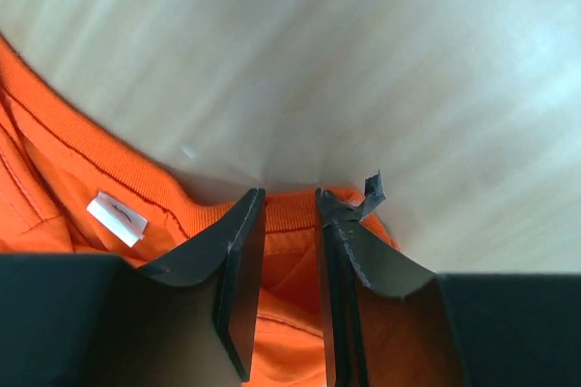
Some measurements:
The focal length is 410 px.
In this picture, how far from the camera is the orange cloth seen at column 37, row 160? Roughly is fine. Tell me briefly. The orange cloth seen at column 37, row 160 lies at roughly 18 cm from the camera.
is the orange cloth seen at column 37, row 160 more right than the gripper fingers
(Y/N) N
